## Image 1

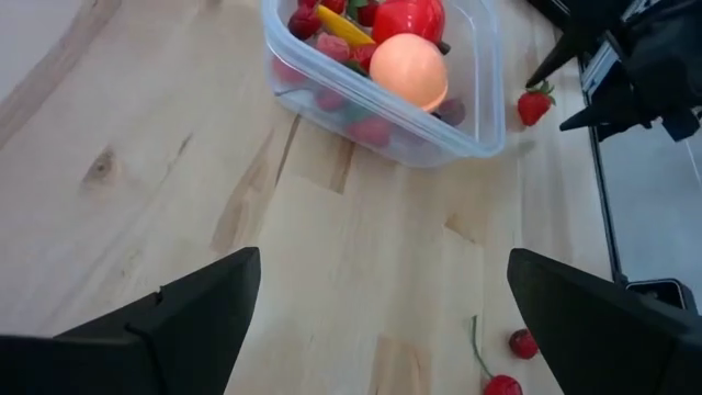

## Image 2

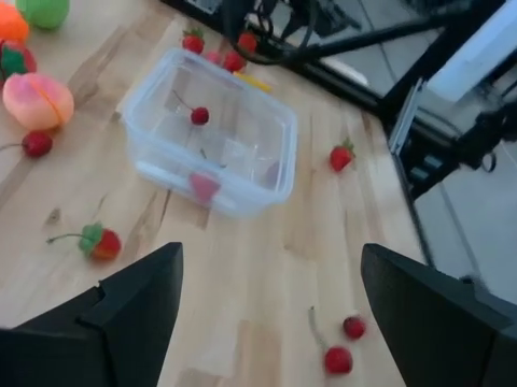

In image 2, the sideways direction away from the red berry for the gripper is left.
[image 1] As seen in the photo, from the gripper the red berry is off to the right.
